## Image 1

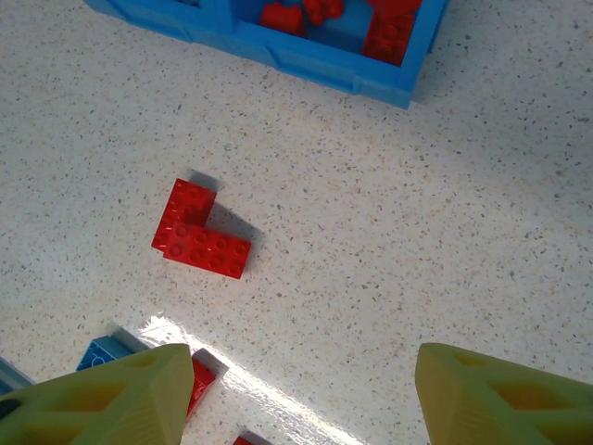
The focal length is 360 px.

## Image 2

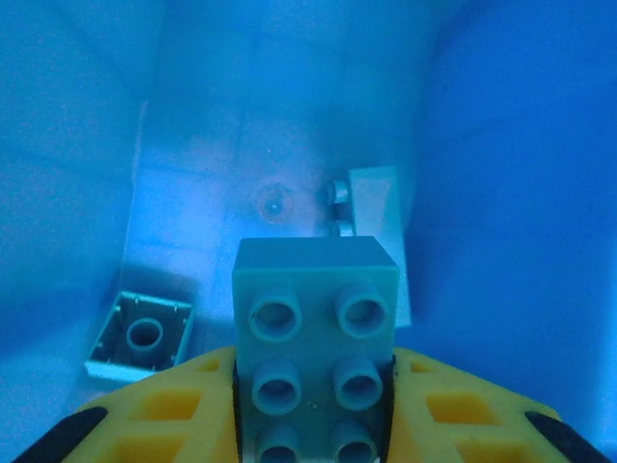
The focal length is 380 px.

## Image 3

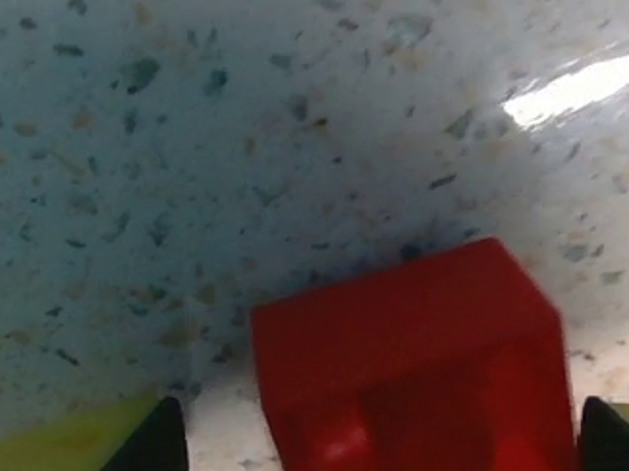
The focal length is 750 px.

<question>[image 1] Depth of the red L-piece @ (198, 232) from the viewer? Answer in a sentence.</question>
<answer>The distance from the camera to the red L-piece @ (198, 232) is 0.286 m.</answer>
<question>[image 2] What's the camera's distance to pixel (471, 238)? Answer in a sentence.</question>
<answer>Pixel (471, 238) sits 0.123 m from the camera.</answer>
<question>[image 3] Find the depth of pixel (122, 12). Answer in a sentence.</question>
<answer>The distance between the camera and pixel (122, 12) comes out to 0.079 m.</answer>
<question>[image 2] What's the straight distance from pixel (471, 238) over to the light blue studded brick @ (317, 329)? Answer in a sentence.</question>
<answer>The vector from pixel (471, 238) to the light blue studded brick @ (317, 329) has a length of 0.075 m.</answer>
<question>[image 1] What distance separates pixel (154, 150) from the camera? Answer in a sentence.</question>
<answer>The camera is separated from pixel (154, 150) by 0.339 m.</answer>
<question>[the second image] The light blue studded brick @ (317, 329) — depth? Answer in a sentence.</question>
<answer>The distance between the lens and the light blue studded brick @ (317, 329) is 0.072 m.</answer>
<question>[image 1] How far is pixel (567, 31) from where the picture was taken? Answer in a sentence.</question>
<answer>Looking through the camera, pixel (567, 31) is about 0.278 m away.</answer>
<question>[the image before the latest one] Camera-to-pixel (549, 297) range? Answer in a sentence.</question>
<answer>Looking through the camera, pixel (549, 297) is about 0.088 m away.</answer>
